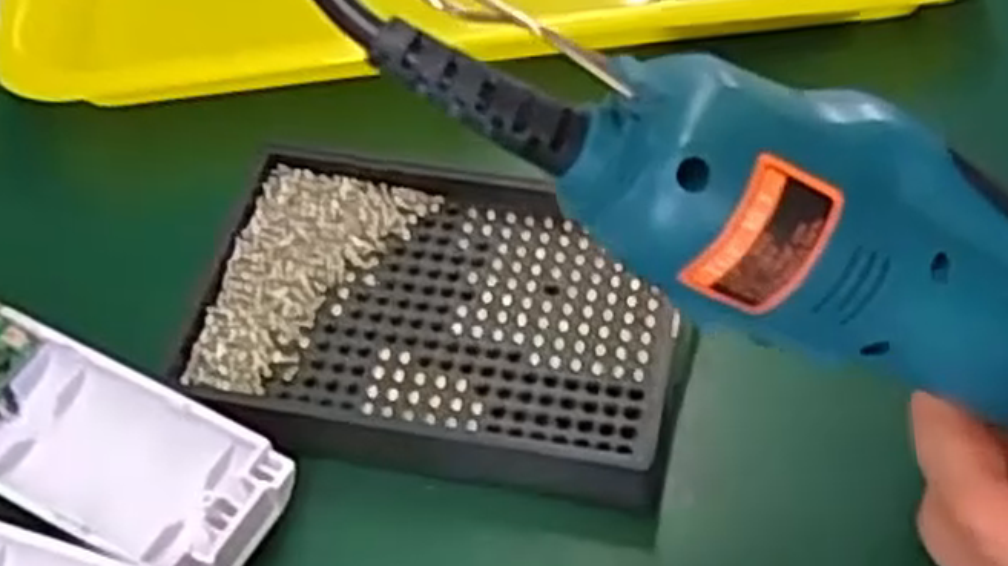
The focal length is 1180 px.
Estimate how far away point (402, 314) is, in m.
0.329
